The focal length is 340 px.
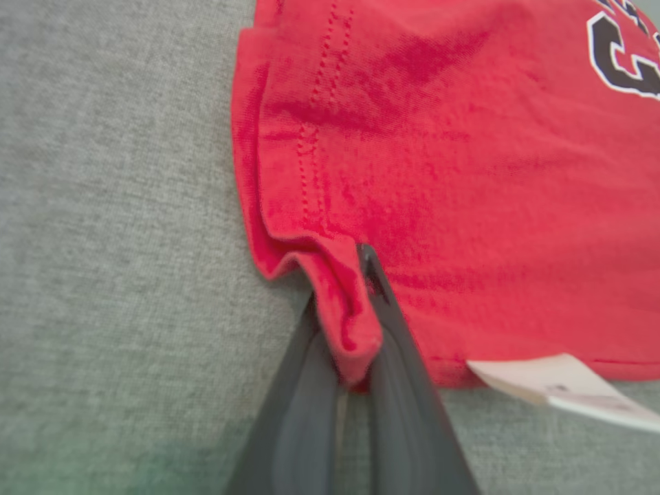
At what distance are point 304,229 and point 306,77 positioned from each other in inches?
1.62

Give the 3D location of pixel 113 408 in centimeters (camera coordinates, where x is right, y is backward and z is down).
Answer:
(-4.2, -6.6, 3.1)

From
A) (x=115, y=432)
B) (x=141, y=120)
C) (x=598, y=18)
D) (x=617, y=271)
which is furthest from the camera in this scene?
(x=598, y=18)

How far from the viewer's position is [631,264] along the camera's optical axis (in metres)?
0.108

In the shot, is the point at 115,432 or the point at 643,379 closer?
the point at 115,432

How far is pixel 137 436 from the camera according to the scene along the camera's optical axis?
66 millimetres

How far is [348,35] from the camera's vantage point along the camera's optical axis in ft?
0.289

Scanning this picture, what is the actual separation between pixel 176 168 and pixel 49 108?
0.034 m

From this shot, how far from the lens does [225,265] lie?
0.079 m

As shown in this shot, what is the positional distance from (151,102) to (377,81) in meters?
0.062

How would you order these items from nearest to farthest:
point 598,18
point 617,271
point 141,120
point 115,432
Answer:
point 115,432 < point 141,120 < point 617,271 < point 598,18

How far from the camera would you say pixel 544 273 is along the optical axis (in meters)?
0.098

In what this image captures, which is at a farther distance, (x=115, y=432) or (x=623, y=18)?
(x=623, y=18)

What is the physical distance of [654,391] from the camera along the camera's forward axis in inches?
3.88

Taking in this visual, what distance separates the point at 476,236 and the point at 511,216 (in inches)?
0.64

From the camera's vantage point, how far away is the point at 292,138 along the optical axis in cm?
9.0

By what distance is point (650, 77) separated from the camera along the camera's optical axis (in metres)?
0.151

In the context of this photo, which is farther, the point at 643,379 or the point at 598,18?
the point at 598,18

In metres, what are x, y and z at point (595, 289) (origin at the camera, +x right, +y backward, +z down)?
(0.084, -0.101, 0.013)

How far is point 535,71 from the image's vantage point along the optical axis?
12.6 cm

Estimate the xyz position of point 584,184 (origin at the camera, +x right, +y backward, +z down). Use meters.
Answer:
(0.093, -0.116, -0.023)

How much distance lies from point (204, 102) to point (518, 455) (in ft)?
0.408

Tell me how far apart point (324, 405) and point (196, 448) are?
0.093ft
